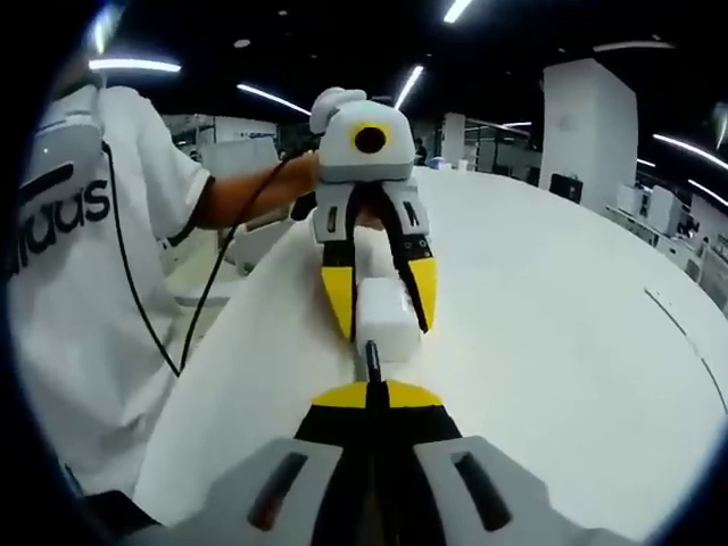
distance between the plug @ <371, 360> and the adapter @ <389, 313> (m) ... 0.029
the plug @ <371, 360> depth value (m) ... 0.128
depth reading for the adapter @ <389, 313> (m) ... 0.140
